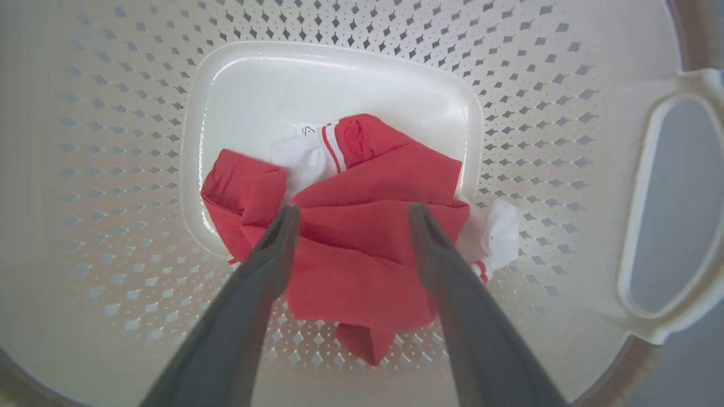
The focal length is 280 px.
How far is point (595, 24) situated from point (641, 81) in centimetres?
3.8

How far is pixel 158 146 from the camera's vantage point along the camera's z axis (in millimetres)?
193

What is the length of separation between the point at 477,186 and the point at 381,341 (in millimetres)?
161

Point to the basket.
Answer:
(538,84)

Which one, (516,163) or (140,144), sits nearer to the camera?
(140,144)

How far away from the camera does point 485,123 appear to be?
25.1 cm

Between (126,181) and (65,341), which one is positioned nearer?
(65,341)

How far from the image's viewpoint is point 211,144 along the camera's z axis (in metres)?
0.24

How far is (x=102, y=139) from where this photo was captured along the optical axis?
0.15 m

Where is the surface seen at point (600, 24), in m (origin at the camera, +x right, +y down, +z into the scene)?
(0.124, -0.089, 0.137)

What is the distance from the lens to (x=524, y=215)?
20.8 cm

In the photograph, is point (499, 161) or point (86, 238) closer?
point (86, 238)

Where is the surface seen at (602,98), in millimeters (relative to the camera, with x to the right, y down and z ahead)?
(138, -56, 154)

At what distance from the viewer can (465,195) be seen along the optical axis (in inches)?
10.15

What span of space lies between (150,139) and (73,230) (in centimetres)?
7.4

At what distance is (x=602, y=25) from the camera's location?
5.40 inches

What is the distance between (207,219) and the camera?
236 millimetres

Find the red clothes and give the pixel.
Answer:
[362, 242]

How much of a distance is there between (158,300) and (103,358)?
4.4cm
